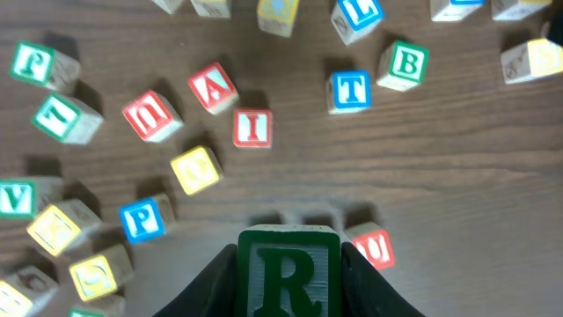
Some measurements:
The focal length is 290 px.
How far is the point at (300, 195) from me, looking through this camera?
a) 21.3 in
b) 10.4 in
b
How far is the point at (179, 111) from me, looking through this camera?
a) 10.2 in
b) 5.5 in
a
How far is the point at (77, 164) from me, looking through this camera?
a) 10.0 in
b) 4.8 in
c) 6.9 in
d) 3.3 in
a
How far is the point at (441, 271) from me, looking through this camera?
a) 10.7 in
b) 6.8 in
a
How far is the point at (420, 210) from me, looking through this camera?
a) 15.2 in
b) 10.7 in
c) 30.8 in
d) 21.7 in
b
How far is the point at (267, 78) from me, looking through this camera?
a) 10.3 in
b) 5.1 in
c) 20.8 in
a
